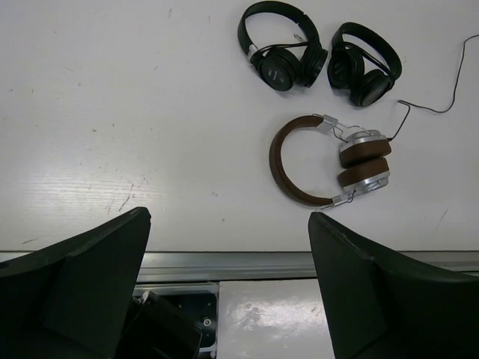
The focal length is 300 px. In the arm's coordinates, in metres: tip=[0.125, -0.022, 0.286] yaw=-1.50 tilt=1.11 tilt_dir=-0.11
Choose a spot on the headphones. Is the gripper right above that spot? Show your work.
Headphones: pixel (280, 69)
Going straight down, the gripper lands at: (168, 230)
Offset right in the image ≈ 0.149 m
Offset up in the image ≈ 0.247 m
Image right, in the arm's axes = (cos(yaw), sin(yaw)) = (cos(-1.50), sin(-1.50)) = (0.071, -0.997)
Image up, in the arm's axes = (-sin(yaw), cos(yaw)) = (0.997, 0.071)
Move = offset right × image right + offset up × image up = 0.149 × (0.071, -0.997) + 0.247 × (0.997, 0.071) = (0.257, -0.131) m
Target = tip + move = (0.125, -0.022) + (0.257, -0.131) = (0.382, -0.153) m
Length of the move = √(0.257² + (-0.131)²) = 0.288 m
Lined up (within 0.02 m)? 0.288 ≥ 0.02, so no
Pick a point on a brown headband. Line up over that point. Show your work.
Brown headband: pixel (292, 191)
Going straight down, the gripper lands at: (168, 230)
Offset right in the image ≈ 0.179 m
Offset up in the image ≈ 0.062 m
Image right, in the arm's axes = (cos(yaw), sin(yaw)) = (cos(-1.50), sin(-1.50)) = (0.071, -0.997)
Image up, in the arm's axes = (-sin(yaw), cos(yaw)) = (0.997, 0.071)
Move = offset right × image right + offset up × image up = 0.179 × (0.071, -0.997) + 0.062 × (0.997, 0.071) = (0.075, -0.174) m
Target = tip + move = (0.125, -0.022) + (0.075, -0.174) = (0.200, -0.196) m
Length of the move = √(0.075² + (-0.174)²) = 0.189 m
Lined up before moving (within 0.02 m)? 0.189 ≥ 0.02, so no
